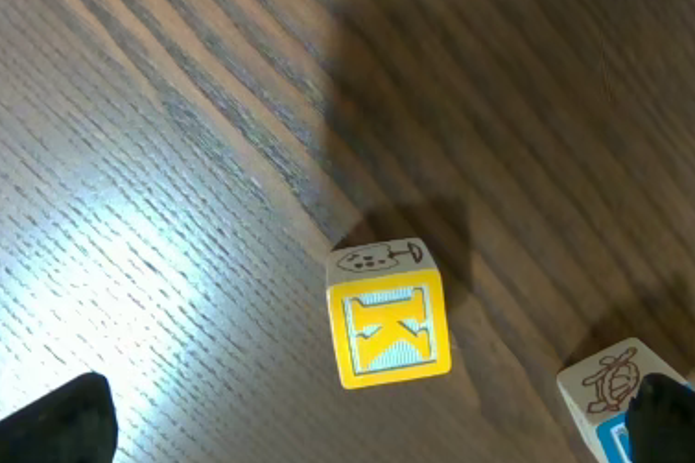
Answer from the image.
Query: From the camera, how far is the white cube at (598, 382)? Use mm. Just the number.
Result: 183
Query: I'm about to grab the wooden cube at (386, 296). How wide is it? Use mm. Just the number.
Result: 29
